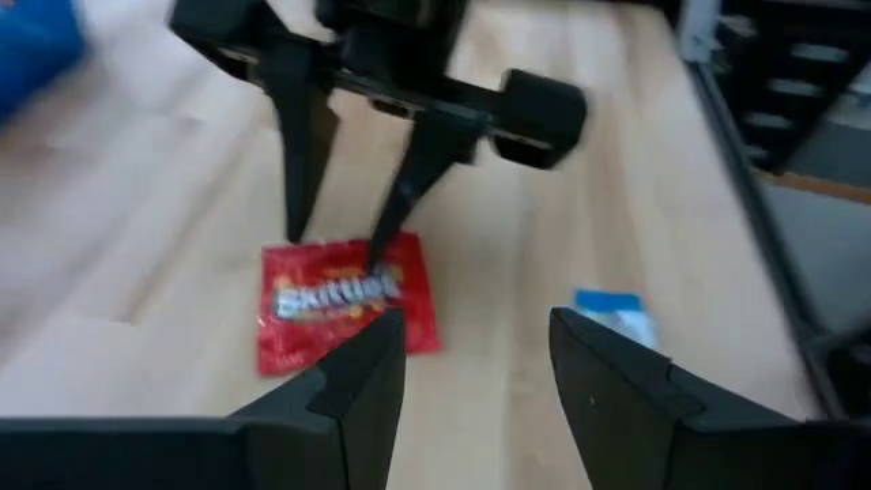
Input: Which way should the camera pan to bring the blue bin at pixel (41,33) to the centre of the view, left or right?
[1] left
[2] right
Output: [1] left
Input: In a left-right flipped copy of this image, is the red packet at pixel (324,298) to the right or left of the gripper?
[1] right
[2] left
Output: [1] right
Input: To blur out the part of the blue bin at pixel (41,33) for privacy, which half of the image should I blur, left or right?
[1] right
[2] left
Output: [2] left
